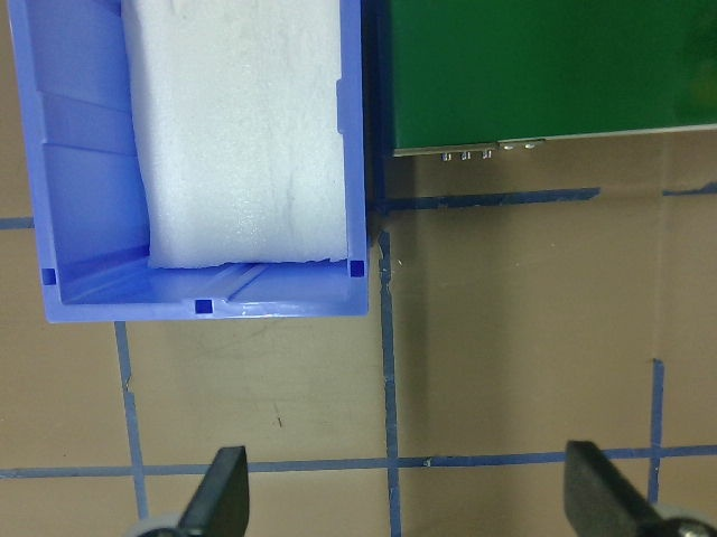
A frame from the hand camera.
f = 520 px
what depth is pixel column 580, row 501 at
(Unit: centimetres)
13.4 cm.
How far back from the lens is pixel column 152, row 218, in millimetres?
414 mm.
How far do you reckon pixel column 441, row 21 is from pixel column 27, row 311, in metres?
0.425 m.
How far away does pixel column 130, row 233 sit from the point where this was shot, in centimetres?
40.1 cm.
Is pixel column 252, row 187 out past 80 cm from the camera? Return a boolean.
False
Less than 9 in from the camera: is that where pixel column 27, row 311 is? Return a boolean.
False
